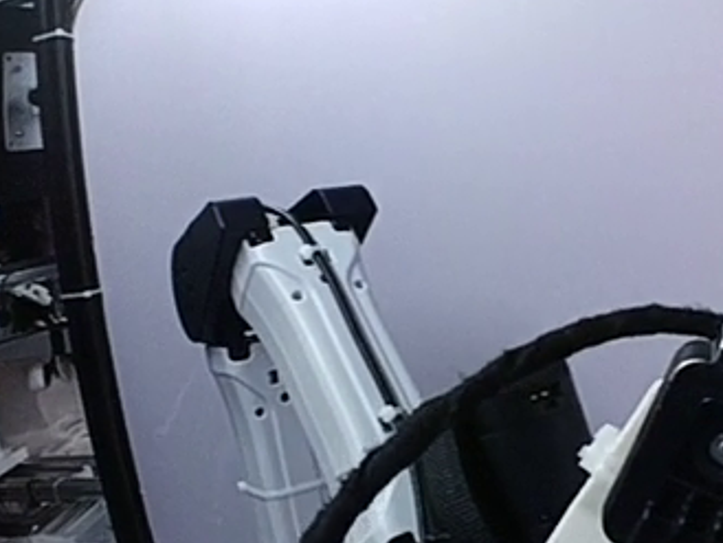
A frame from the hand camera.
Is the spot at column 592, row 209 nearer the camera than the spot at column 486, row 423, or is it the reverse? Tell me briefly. Should be the spot at column 486, row 423.
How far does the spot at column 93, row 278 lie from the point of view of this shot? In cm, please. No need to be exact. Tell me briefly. I'd say 71 cm.
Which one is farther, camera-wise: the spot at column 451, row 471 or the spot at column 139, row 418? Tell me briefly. The spot at column 139, row 418, I'd say.
